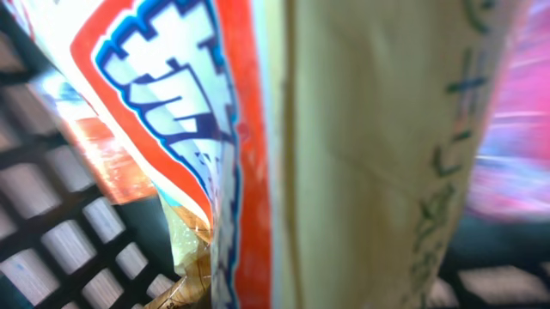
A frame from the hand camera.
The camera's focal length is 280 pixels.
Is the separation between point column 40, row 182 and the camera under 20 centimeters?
Yes

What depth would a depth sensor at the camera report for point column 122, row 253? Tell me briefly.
Looking through the camera, point column 122, row 253 is about 17.2 centimeters away.

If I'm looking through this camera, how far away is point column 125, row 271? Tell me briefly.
The camera is separated from point column 125, row 271 by 17.1 centimeters.

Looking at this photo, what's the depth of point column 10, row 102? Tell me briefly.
The range from the camera to point column 10, row 102 is 13.5 centimeters.

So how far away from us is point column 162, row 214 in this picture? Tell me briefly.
Seen from the camera, point column 162, row 214 lies at a depth of 18.5 centimeters.

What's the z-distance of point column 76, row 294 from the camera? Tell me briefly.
From where the picture was taken, point column 76, row 294 is about 14.5 centimeters away.

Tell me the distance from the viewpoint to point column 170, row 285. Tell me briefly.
The distance from the camera to point column 170, row 285 is 19.1 centimeters.

